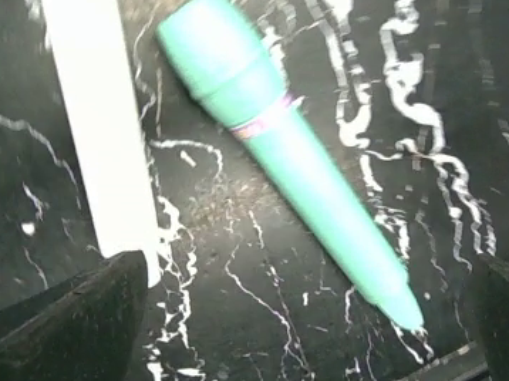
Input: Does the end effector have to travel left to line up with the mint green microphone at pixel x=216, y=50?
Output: yes
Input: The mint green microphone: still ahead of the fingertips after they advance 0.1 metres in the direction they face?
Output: yes
